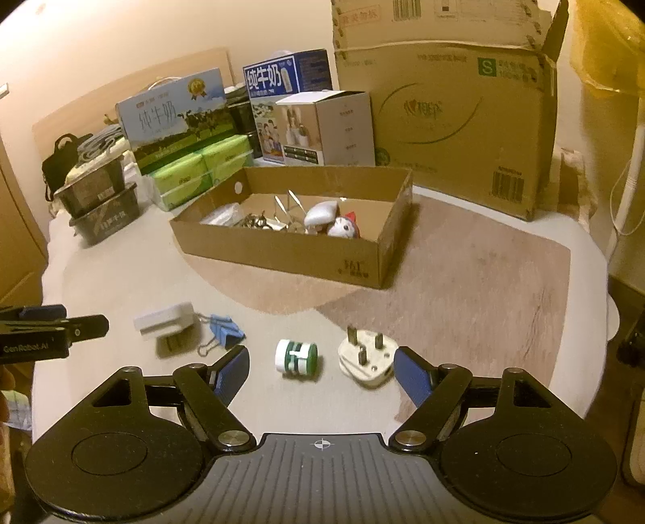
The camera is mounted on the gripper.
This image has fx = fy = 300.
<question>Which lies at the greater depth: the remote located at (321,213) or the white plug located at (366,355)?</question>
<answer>The remote</answer>
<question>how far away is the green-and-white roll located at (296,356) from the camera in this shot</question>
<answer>261 millimeters</answer>
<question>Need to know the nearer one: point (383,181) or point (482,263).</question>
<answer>Point (482,263)</answer>
